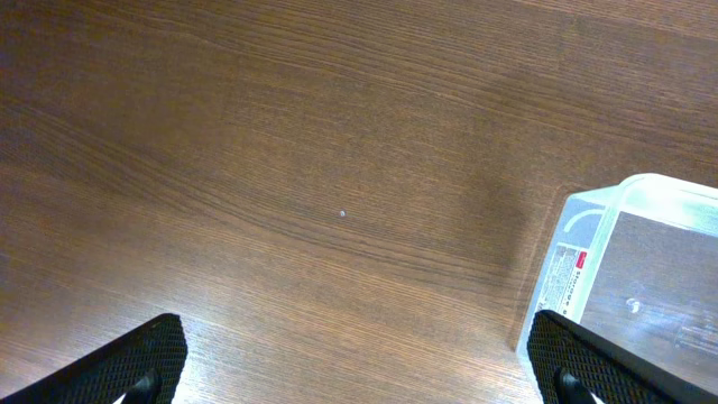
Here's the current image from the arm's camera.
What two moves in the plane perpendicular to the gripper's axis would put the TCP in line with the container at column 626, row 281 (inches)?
right: 9.5 inches, down: 5.3 inches
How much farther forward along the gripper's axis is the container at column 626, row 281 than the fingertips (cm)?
19.1 centimetres
